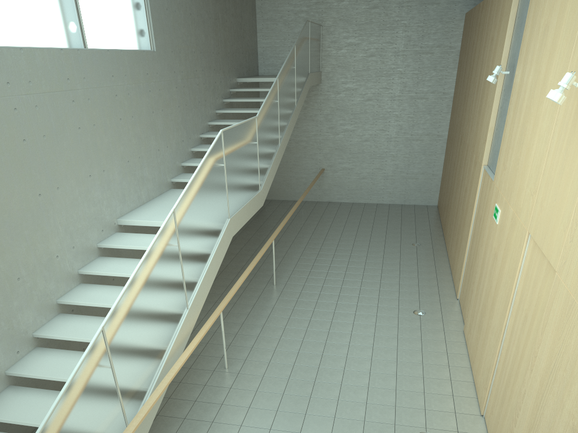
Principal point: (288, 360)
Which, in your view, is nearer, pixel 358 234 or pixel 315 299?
pixel 315 299

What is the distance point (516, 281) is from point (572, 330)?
155 centimetres

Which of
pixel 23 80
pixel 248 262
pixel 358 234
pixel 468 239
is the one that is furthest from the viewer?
pixel 358 234

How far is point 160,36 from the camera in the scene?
696 centimetres

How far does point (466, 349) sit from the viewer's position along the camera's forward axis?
6406 millimetres

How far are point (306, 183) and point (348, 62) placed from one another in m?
2.95

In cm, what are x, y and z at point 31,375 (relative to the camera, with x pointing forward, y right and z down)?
(461, -248, 15)

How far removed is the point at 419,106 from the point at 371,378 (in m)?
8.71

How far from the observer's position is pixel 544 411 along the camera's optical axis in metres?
3.32

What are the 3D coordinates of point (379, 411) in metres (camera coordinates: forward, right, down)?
(5.31, 1.00, 0.58)

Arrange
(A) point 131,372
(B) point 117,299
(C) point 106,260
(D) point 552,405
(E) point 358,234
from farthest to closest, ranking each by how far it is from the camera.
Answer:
(E) point 358,234
(C) point 106,260
(A) point 131,372
(B) point 117,299
(D) point 552,405

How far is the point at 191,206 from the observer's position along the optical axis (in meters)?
4.86

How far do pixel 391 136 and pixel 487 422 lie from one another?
9331 mm

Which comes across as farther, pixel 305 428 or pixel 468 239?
pixel 468 239

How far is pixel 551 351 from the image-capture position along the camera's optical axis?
10.8 ft

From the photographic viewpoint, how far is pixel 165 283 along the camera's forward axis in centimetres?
445

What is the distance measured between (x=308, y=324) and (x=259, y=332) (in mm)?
744

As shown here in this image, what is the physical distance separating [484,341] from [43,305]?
4842 millimetres

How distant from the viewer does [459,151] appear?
360 inches

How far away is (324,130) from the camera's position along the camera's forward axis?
40.0ft

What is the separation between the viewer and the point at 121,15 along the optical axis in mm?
6045

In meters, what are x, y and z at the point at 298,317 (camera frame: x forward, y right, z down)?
(7.29, 0.15, -0.65)

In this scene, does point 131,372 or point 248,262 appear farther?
point 248,262
